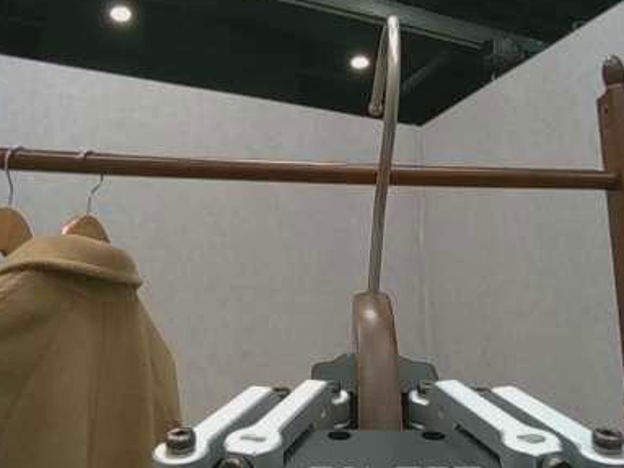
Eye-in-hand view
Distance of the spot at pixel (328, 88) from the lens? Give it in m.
It's about 6.038 meters away.

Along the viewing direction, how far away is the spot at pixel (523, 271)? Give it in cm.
About 199.3 centimeters.

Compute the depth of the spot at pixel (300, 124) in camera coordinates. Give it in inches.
The spot at pixel (300, 124) sits about 99.7 inches away.

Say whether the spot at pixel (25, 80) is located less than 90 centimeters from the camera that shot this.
no

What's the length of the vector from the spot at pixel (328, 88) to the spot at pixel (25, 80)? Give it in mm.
Approximately 4129 millimeters.

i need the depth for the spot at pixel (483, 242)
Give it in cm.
Maybe 222.0 centimeters.

